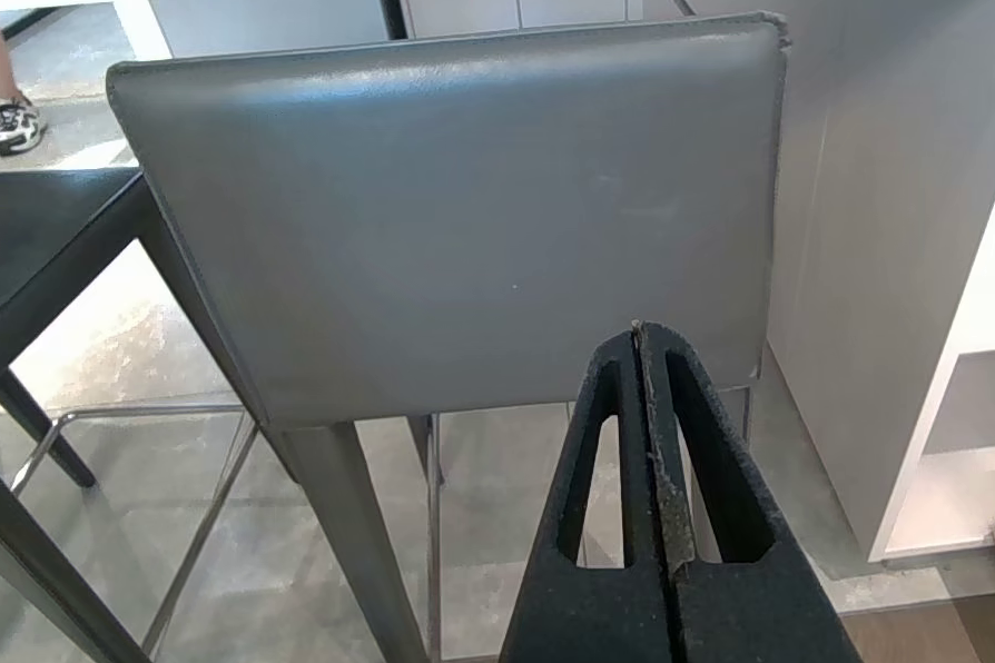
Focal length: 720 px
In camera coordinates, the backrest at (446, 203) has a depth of 415 mm.
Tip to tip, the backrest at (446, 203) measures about 355 mm.
